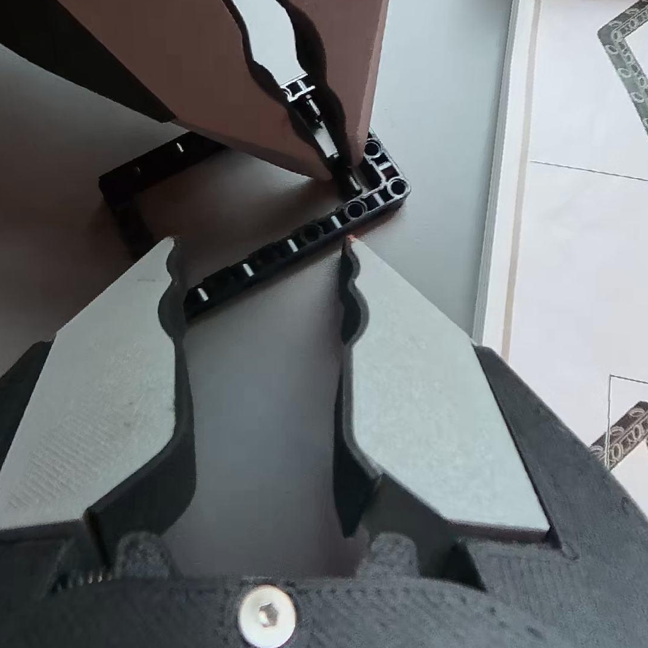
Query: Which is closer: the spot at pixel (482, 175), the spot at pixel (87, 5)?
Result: The spot at pixel (87, 5)
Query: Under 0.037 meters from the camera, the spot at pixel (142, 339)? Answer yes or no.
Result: No
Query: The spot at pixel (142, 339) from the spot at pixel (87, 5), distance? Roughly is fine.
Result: About 0.06 meters
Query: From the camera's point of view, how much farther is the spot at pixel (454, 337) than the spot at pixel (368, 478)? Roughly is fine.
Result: About 0.03 meters
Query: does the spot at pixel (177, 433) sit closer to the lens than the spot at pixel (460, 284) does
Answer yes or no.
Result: Yes
